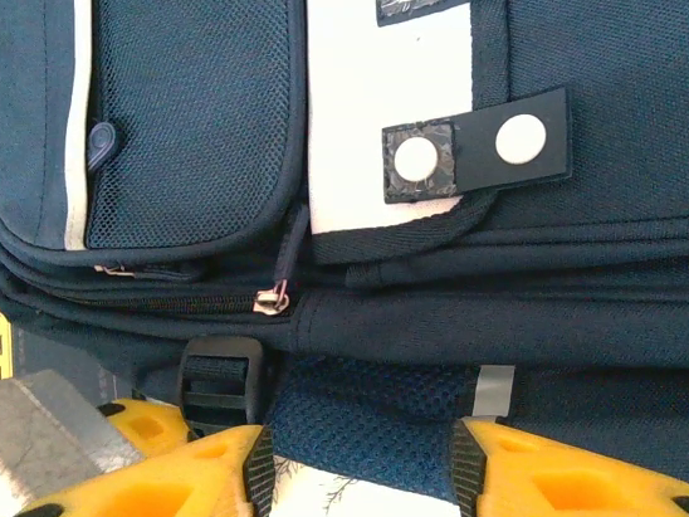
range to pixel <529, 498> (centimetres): 6.2
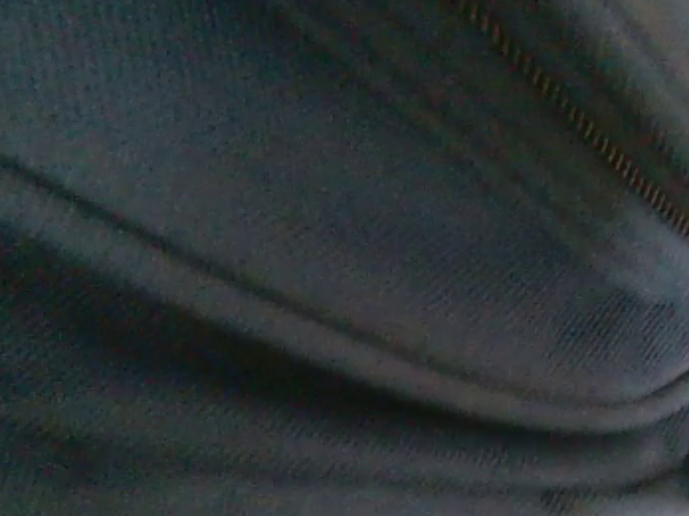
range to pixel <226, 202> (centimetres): 8.1
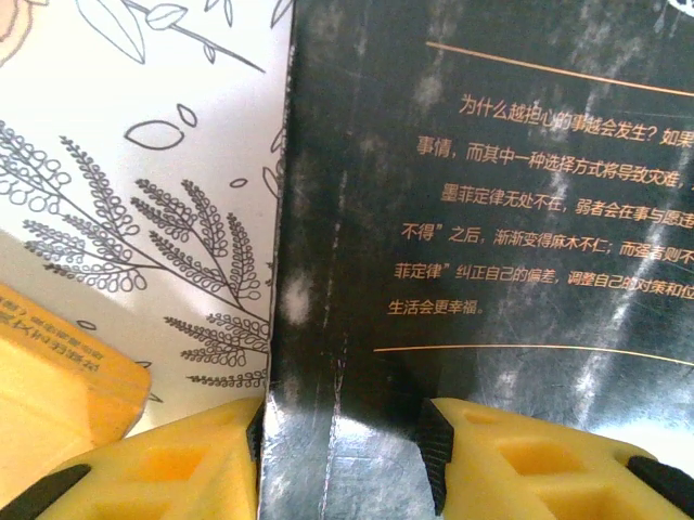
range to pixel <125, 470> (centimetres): 6.2
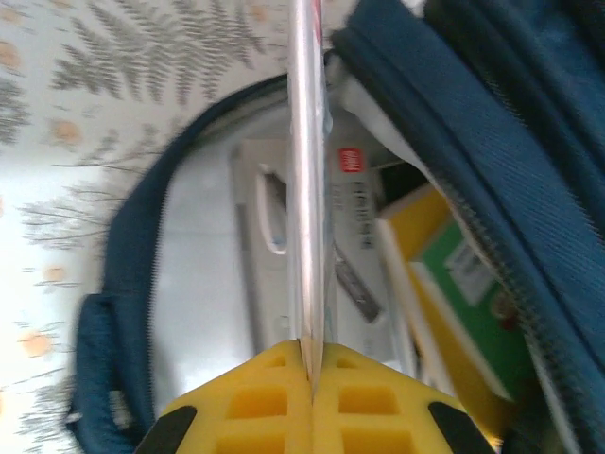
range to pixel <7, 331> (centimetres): 21.2
